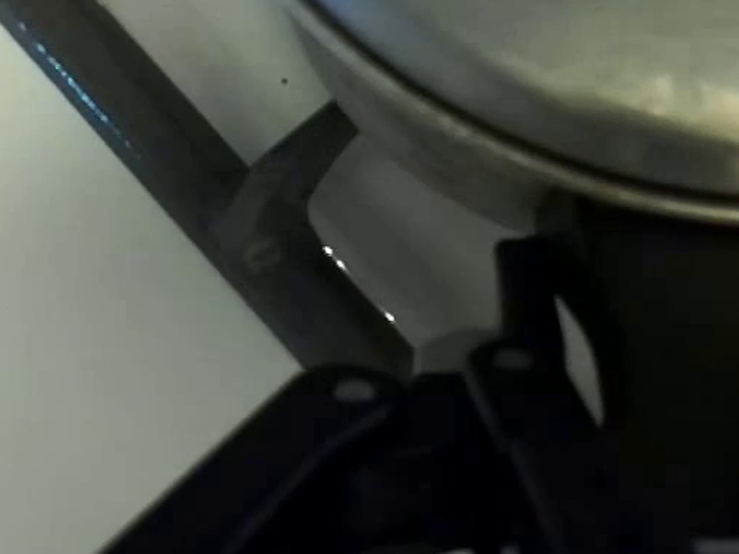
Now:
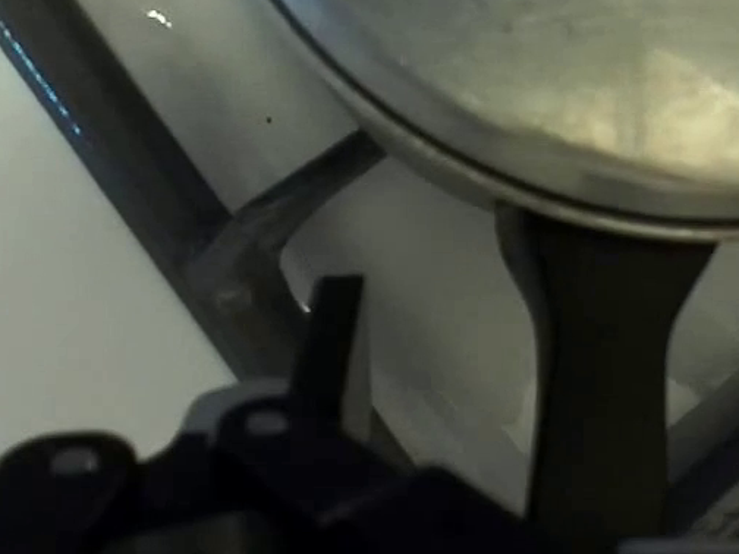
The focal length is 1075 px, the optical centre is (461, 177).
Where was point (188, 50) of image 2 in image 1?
[196, 16]
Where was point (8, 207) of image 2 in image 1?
[31, 191]
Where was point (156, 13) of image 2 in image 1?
out of view
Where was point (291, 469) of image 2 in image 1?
on the gripper
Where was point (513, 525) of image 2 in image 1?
on the gripper
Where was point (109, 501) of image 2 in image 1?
on the gripper
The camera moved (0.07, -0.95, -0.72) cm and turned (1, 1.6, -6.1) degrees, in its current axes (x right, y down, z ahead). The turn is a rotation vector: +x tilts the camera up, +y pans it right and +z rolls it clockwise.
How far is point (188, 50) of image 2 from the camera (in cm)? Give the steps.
Match in image 1: (196, 16)
Lens distortion: small
Without the rotation = (196, 16) rotated by (-1, -1.6, 6.1) degrees = (183, 5)
Parallax in y = 5 − 50 = -45 px
Pixels from centre = 5 − 177 = -172 px
Depth = (focal length × move down − pixels from centre × move ahead) / parallax = (1075 × (-0.95) − (-172) × (-0.72)) / (-45) = (-1021.25 − 123.84) / (-45) = -1145.09 / (-45) = 25.4 cm
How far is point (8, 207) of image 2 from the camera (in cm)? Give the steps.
Match in image 1: (31, 191)
Lens distortion: small
Without the rotation = (31, 191) rotated by (-1, -1.6, 6.1) degrees = (-4, 162)
Parallax in y = 162 − 207 = -45 px
Pixels from centre = 162 − 177 = -15 px
Depth = (focal length × move down − pixels from centre × move ahead) / parallax = (1075 × (-0.95) − (-15) × (-0.72)) / (-45) = (-1021.25 − 10.8) / (-45) = -1032.05 / (-45) = 22.9 cm
